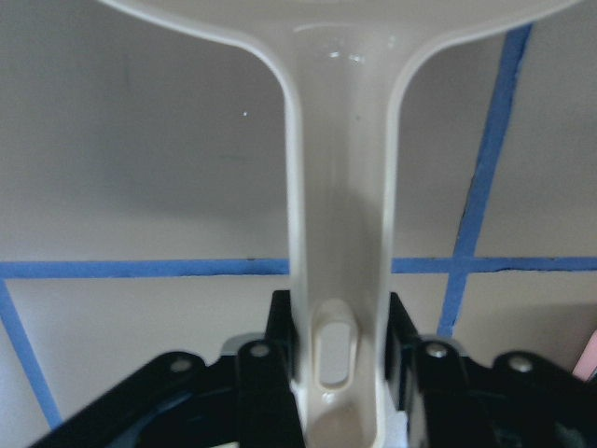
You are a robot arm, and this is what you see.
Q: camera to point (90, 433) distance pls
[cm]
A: 8.1 centimeters.
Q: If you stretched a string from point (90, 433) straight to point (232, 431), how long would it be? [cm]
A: Just about 3.5 centimeters.
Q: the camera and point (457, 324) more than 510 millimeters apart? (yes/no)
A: No.
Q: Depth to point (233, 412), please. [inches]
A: Point (233, 412) sits about 4.0 inches away.
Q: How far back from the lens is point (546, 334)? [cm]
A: 24.1 centimeters.
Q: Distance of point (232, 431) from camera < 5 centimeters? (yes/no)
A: No.
